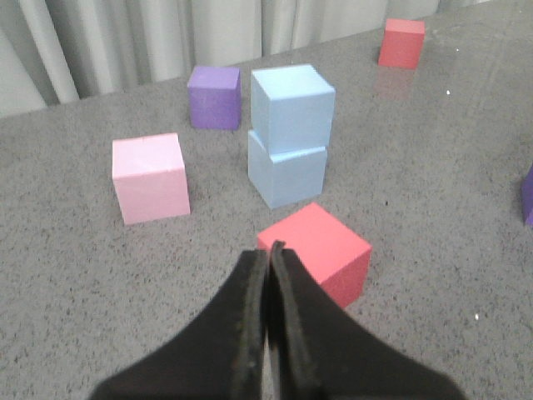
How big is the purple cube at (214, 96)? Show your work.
Actual span ≈ 8.0 cm
Opposite edges: (214, 67), (214, 128)
Span in pixels = 128 − 67 = 61 px
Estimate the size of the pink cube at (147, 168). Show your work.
Actual span ≈ 8.1 cm
Opposite edges: (143, 136), (155, 218)
Span in pixels = √((155 − 143)² + (218 − 136)²) = 83 px
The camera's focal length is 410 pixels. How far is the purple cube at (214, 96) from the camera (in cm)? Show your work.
Depth = focal length × actual span / span in pixels = 410 × 8.0 / 61 = 53.8 cm
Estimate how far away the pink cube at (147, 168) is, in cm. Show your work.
Depth = focal length × actual span / span in pixels = 410 × 8.1 / 83 = 40.0 cm
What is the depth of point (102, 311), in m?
0.321
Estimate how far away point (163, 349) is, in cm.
6.8
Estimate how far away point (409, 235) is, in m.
0.389
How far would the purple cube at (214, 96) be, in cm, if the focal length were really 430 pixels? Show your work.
Depth = focal length × actual span / span in pixels = 430 × 8.0 / 61 = 56.4 cm
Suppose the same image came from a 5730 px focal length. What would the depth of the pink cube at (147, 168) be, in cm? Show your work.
Depth = focal length × actual span / span in pixels = 5730 × 8.1 / 83 = 559.2 cm
